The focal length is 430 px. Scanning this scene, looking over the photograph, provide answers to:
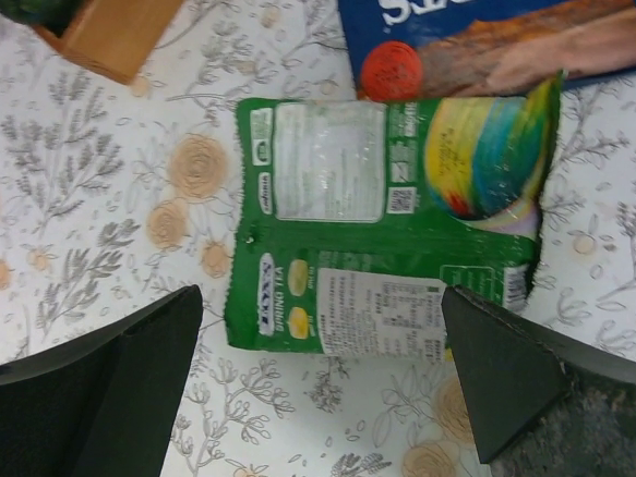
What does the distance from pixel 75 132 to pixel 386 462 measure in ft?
0.91

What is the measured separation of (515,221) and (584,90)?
0.08 m

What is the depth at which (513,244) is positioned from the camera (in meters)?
0.17

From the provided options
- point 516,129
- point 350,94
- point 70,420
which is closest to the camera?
point 70,420

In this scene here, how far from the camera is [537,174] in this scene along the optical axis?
0.17 m

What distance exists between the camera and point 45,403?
0.222ft

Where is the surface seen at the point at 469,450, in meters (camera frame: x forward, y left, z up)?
(0.214, -0.078, -0.109)

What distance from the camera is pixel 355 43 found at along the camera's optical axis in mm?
209

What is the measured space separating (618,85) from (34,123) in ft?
1.13

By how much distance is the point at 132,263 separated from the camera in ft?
0.89

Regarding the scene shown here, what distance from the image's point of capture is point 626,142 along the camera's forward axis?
0.19 meters

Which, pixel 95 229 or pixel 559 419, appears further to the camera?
pixel 95 229

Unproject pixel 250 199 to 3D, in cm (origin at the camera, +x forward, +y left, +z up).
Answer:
(23.8, 3.7, 2.1)

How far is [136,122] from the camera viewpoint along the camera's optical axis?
0.27m

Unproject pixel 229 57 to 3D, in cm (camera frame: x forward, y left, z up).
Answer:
(24.8, 5.1, 10.5)

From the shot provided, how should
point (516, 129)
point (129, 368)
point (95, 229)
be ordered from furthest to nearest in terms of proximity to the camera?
point (95, 229), point (516, 129), point (129, 368)

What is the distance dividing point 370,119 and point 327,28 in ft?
0.24

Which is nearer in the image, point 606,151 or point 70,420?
point 70,420

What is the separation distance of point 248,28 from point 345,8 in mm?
63

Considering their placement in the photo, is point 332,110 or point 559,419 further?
point 332,110

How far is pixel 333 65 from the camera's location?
23.0 centimetres

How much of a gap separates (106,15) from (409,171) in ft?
0.58

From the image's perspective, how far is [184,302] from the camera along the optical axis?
0.13m
